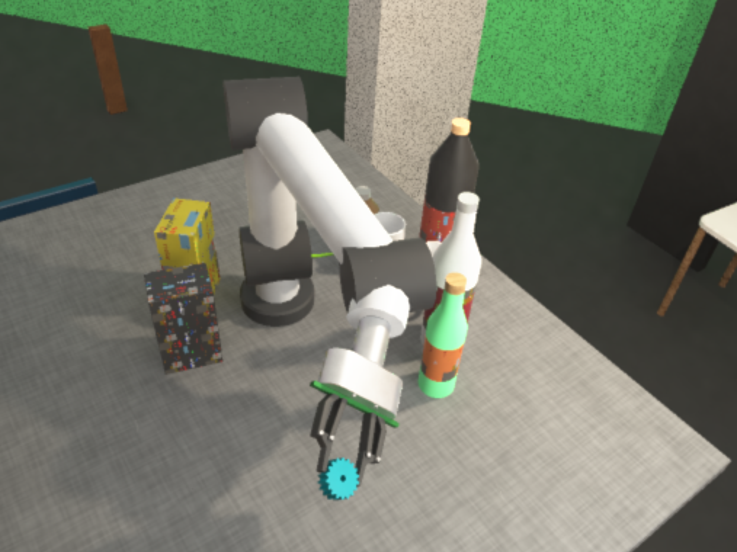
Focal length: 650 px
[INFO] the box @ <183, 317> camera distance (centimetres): 97.8
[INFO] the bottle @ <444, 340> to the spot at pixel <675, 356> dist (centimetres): 175.5
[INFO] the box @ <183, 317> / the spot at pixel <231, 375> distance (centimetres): 13.5
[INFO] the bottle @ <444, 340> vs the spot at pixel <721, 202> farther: spot at pixel <721, 202>
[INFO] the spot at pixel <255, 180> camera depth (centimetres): 99.1
